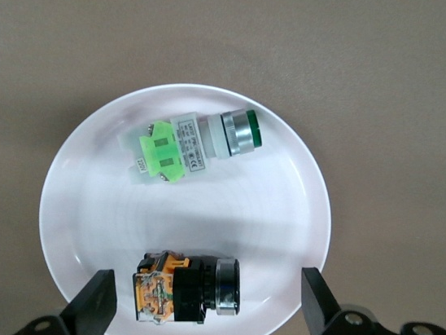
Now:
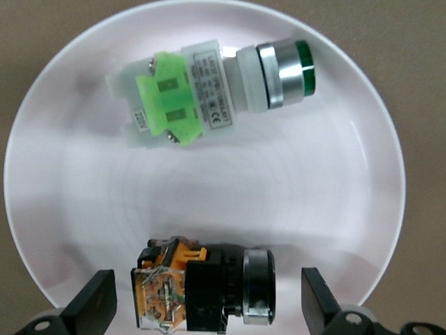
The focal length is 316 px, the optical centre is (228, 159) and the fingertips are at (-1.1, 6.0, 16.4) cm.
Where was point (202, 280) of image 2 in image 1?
[186, 282]
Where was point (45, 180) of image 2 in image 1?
[68, 206]
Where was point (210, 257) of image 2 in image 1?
[191, 264]
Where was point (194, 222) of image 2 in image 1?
[180, 239]
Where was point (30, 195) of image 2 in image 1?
[56, 216]
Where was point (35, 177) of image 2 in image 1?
[60, 203]
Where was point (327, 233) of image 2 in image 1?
[280, 244]
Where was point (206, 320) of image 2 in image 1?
[188, 312]
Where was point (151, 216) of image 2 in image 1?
[147, 234]
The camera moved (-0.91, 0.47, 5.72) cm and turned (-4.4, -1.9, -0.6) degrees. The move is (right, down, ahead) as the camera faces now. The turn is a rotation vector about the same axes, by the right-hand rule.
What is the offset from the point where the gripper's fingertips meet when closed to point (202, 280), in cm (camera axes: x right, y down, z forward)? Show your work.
Match in image 1: (186, 282)
Lens distortion: small
Corrected for the turn = (186, 282) rotated by (4.4, 1.9, 0.6) degrees = (196, 254)
Shift in y = 254 - 280 = -26 px
Pixels from centre = 254 - 159 = 95 px
Depth = (focal length · move down - pixels from centre · move ahead) / shift = (316 · 0.47 - 95 · 5.72) / (-26) = (148.52 - 543.4) / (-26) = -394.88 / (-26) = 15.2 cm
Right of the camera = (x - centre x) · depth / focal length = (202 - 228) · 15.2 / 316 = -1.3 cm
Down from the camera = (y - centre y) · depth / focal length = (280 - 159) · 15.2 / 316 = 5.8 cm
Offset = (right, down, depth) - fingertips = (-1.3, 5.8, 15.2) - (-1.1, 6.0, 16.4) = (-0.2, -0.2, -1.2) cm
Between the fingers? yes
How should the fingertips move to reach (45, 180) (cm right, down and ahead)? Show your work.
Match in image 1: (68, 206)
Lens distortion: small
Corrected for the turn = (68, 206) rotated by (4.4, 1.9, 0.6) degrees = (82, 179)
Shift in x = 82 - 45 = 37 px
Pixels from centre = 82 - 228 = -146 px
Depth = (focal length · move right - pixels from centre · move ahead) / shift = (316 · (-0.91) - (-146) · 5.72) / 37 = (-287.56 - (-835.12)) / 37 = 547.56 / 37 = 14.8 cm
Right of the camera = (x - centre x) · depth / focal length = (45 - 228) · 14.8 / 316 = -8.6 cm
Down from the camera = (y - centre y) · depth / focal length = (180 - 159) · 14.8 / 316 = 1.0 cm
Offset = (right, down, depth) - fingertips = (-8.6, 1.0, 14.8) - (-1.1, 6.0, 16.4) = (-7.5, -5.0, -1.6) cm
Between the fingers? no
